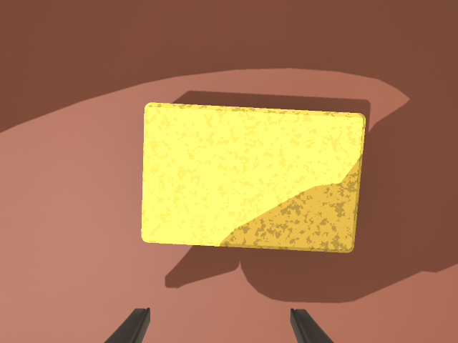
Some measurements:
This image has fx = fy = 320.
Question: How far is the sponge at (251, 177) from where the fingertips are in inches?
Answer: Estimated at 2.6 in.

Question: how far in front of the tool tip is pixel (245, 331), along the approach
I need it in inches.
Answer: Pixel (245, 331): 0.8 in.

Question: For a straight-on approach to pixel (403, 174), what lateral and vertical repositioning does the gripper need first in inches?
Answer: Shift 3.6 in right and 2.5 in up.

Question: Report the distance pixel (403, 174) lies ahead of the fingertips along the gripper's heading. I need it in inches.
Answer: Estimated 0.7 in.

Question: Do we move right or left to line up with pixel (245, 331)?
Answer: Confirmed: right.

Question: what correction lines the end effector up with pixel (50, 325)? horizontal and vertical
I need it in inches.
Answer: Roughly 3.6 in left and 0.7 in down.

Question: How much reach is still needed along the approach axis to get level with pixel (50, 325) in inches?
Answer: Roughly 0.9 in ahead of the tips.

